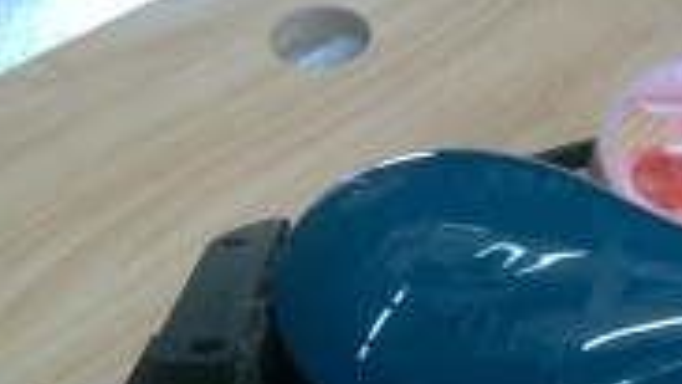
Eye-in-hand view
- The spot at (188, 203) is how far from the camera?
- 33.3 cm
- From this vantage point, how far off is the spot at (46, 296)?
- 30.4 cm
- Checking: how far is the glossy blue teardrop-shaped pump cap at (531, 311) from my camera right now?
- 7.5 cm
